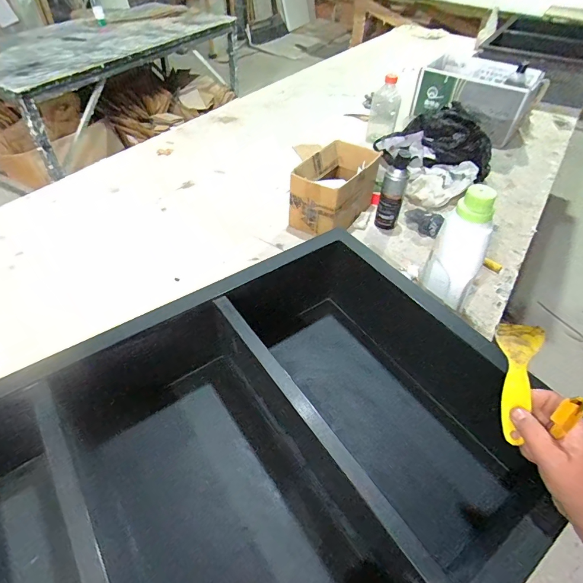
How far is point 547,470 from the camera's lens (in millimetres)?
349

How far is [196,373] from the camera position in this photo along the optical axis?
24.68 inches

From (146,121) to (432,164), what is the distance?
1.958 m

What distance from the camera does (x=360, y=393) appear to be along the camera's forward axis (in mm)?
653

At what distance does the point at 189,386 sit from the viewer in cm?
62.2

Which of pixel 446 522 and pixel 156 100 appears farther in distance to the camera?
pixel 156 100

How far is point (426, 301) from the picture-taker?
0.577 m

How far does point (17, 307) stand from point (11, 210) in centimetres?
31.9

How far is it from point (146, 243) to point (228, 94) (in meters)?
2.126

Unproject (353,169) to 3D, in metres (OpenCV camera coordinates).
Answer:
(0.164, -0.322, 0.972)

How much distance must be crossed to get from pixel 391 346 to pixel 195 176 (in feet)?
2.706

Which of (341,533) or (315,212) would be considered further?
(315,212)

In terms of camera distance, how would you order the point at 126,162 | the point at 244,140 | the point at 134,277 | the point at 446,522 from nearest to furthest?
the point at 446,522
the point at 134,277
the point at 126,162
the point at 244,140

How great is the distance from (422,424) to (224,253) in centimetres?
56.2

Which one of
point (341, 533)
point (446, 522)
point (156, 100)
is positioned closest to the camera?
point (341, 533)

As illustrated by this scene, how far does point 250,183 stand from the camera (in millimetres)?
1125

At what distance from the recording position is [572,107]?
1473mm

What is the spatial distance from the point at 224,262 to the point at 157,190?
36.8 cm

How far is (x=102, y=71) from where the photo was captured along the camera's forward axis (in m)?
1.797

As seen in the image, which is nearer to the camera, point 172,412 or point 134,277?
point 172,412

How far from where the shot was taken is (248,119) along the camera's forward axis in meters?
1.348

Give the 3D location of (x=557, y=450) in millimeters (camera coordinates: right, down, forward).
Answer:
(255, 152, 352)

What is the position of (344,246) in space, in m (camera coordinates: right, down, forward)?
(0.095, -0.080, 0.660)
